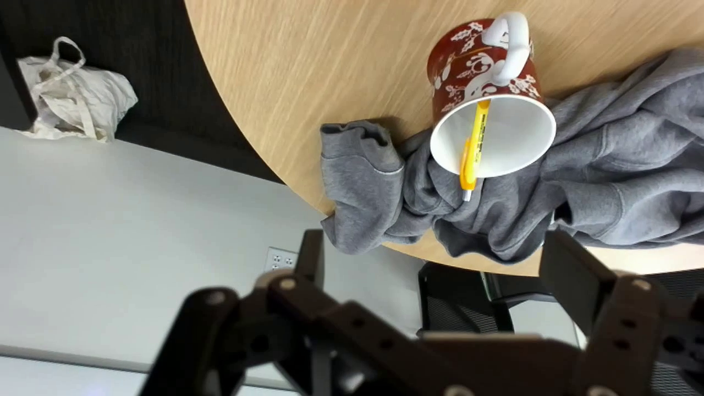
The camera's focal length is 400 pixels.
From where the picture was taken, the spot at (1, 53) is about 348 millimeters away.
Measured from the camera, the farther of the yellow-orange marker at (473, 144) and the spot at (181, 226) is the spot at (181, 226).
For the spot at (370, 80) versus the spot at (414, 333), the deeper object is the spot at (414, 333).
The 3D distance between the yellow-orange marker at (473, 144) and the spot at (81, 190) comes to 1395 millimeters.
